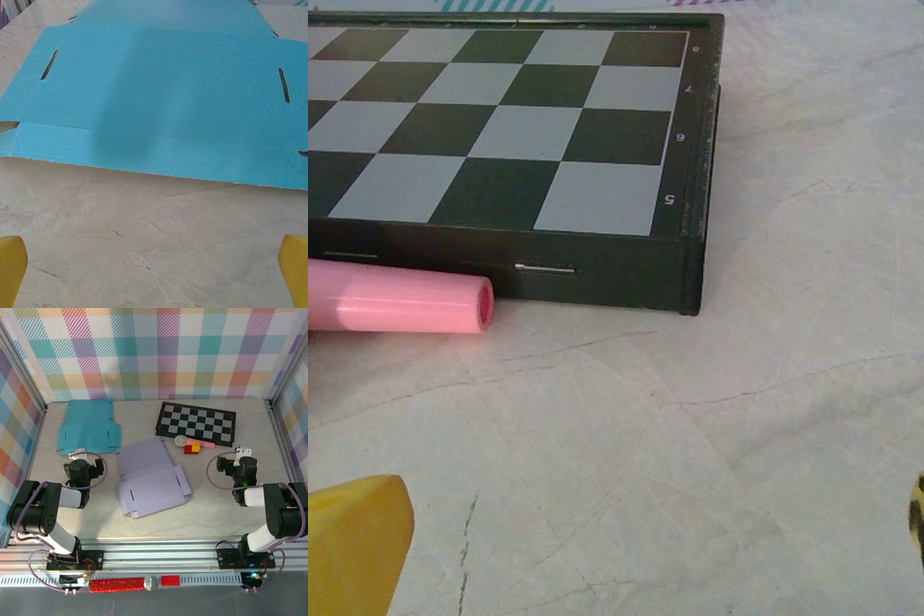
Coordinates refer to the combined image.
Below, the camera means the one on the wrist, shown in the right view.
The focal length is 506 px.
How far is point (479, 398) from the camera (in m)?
0.180
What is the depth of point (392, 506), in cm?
8.8
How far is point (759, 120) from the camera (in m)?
0.285
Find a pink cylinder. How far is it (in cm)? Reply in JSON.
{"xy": [369, 309], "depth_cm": 18.2}
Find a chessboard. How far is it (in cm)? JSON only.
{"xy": [479, 128], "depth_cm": 21.7}
